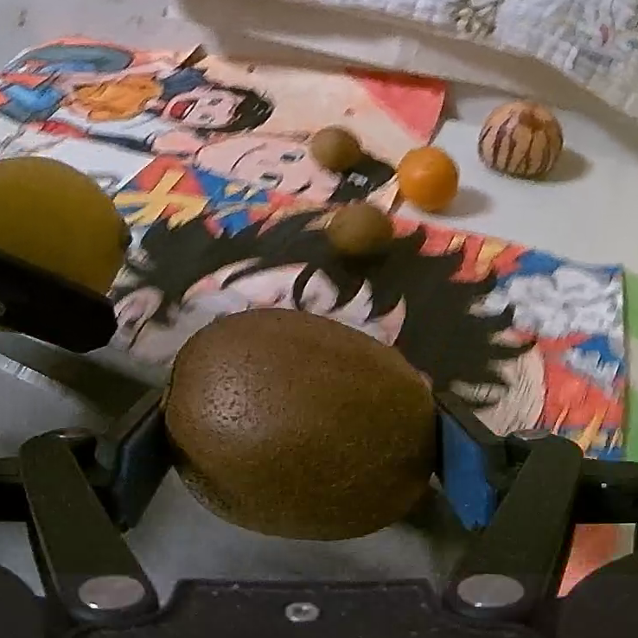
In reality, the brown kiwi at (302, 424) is 0.054 m wide.
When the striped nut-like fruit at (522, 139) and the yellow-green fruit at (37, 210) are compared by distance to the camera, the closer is the yellow-green fruit.
